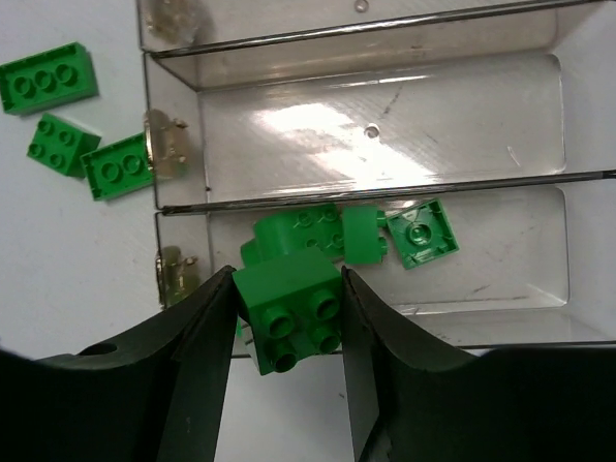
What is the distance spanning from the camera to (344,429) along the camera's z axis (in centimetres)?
26.3

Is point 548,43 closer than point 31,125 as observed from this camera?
Yes

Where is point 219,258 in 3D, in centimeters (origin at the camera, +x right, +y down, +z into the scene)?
(-5.9, 1.8, 26.8)

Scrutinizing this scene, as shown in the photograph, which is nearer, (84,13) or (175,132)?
(175,132)

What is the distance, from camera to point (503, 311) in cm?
24.7

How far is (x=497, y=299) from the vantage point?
9.75 inches

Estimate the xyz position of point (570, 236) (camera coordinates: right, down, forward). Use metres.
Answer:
(0.156, 0.003, 0.240)

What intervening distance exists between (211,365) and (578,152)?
23.5 centimetres

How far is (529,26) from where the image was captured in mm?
201

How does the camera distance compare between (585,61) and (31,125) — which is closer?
(585,61)

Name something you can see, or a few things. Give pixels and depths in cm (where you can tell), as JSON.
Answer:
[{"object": "dark green brick", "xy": [289, 319], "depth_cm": 12.2}, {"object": "clear three-bin container", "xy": [596, 175]}, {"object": "table", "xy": [38, 247], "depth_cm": 28.5}]

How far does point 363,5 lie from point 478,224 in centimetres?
15.2

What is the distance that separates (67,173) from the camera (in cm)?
26.1

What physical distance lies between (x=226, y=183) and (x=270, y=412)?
0.155 metres

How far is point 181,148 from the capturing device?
23.4cm

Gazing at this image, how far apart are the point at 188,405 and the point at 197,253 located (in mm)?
168

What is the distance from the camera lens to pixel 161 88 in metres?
0.214

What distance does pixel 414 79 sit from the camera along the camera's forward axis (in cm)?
24.7
